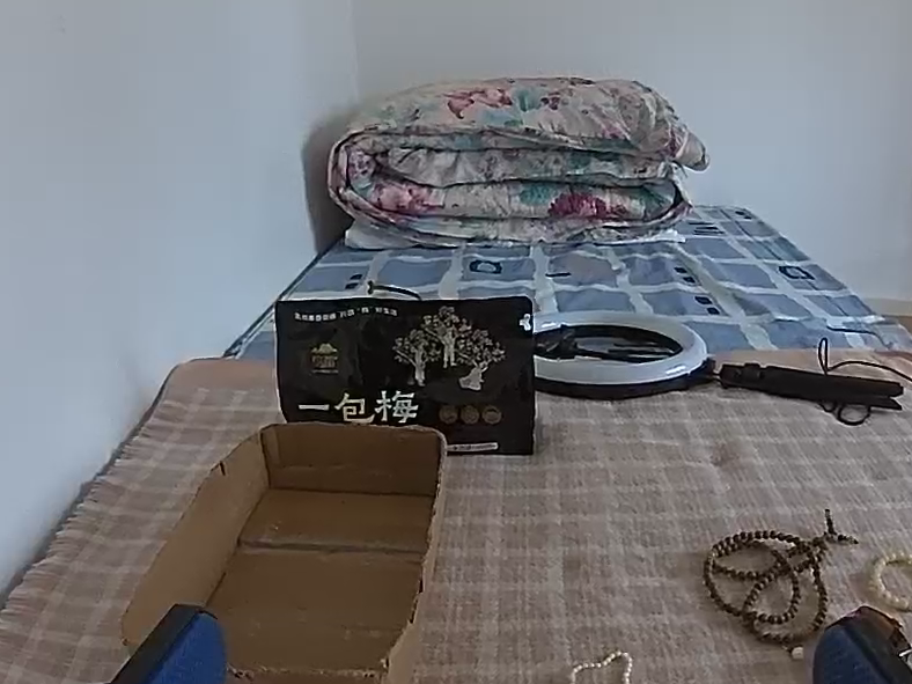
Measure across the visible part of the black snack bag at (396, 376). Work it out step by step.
Real span ≈ 23.4 cm
Endpoints: (278, 377), (533, 375)
Span in the image = √((533 − 278)² + (377 − 375)²) = 255 px
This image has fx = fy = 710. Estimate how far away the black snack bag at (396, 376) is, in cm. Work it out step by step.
Distance from the camera = focal length × real span / span in the image = 710 × 23.4 / 255 = 65.2 cm
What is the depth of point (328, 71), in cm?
141.5
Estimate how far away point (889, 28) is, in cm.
157.7
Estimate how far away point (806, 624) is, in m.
0.44
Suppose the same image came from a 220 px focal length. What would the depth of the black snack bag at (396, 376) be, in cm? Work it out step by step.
Distance from the camera = focal length × real span / span in the image = 220 × 23.4 / 255 = 20.2 cm
